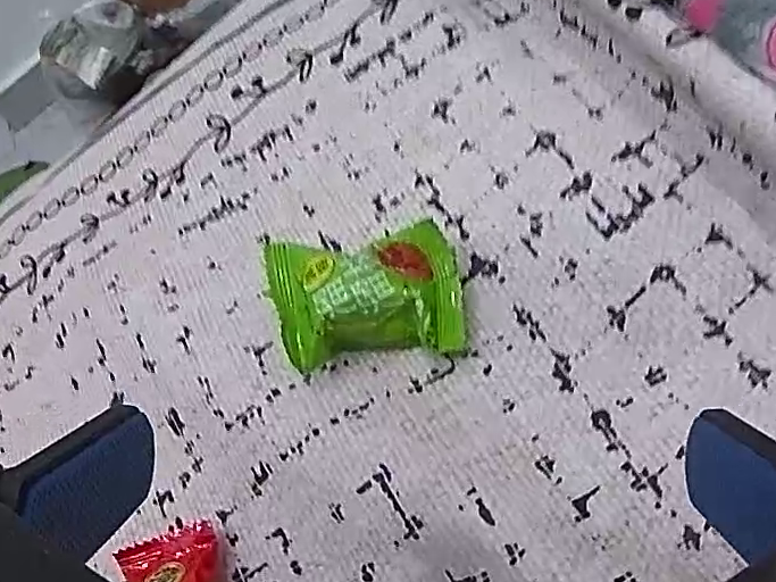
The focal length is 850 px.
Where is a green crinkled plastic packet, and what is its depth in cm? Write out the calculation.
Location: (395, 293)
Endpoints: (276, 309), (461, 284)
Span in the image = √((461 − 276)² + (309 − 284)²) = 187 px
Physical span ≈ 5.6 cm
Distance from the camera = focal length × physical span / span in the image = 850 × 5.6 / 187 = 25.5 cm
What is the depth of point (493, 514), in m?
0.216
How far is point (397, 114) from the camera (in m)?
0.309
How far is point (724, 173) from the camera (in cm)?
23.8
